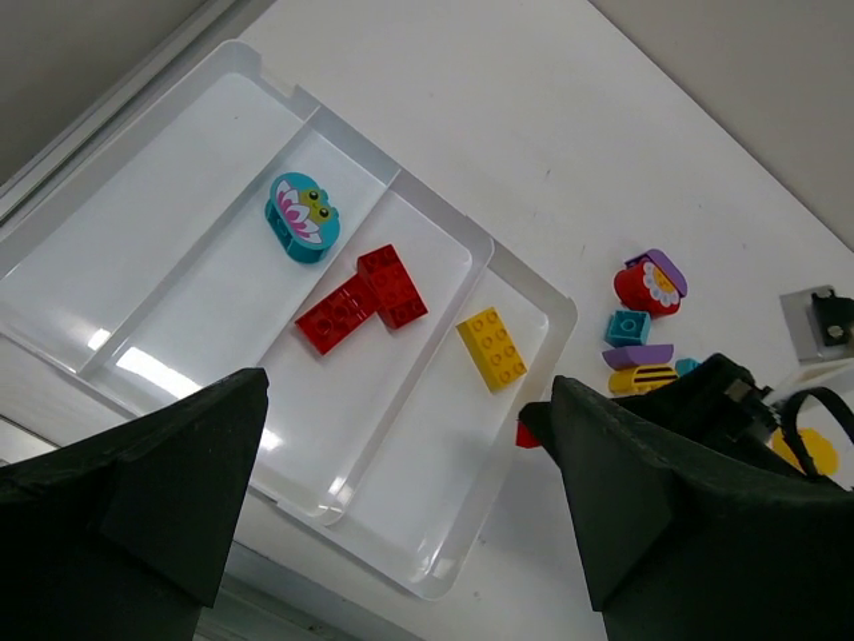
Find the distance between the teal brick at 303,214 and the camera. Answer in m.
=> about 0.383 meters
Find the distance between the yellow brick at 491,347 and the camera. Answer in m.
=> about 0.437 meters
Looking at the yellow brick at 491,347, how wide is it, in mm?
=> about 37 millimeters
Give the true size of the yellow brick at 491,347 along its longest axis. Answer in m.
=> about 0.064 meters
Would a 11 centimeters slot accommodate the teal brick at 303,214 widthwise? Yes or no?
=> yes
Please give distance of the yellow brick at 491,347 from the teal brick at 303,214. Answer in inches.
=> about 7.2 inches
